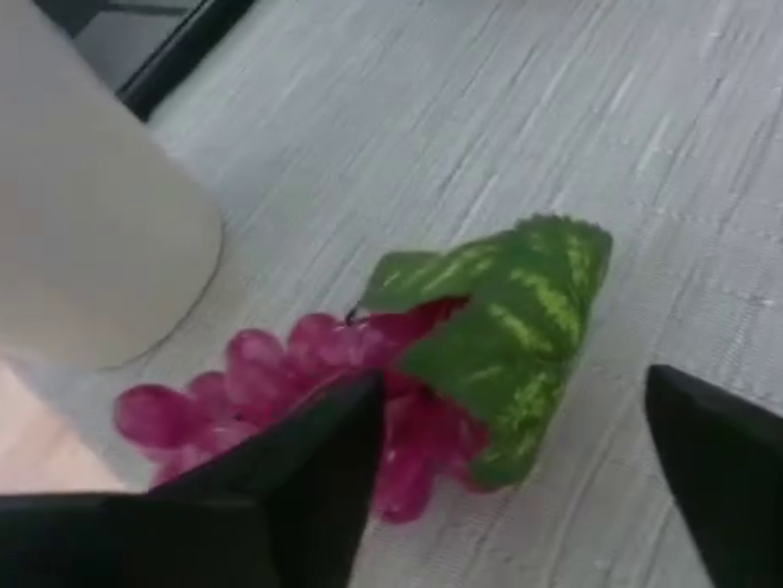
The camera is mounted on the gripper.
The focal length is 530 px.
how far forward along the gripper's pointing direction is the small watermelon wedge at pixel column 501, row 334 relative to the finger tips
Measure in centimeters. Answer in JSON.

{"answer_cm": 0.8}

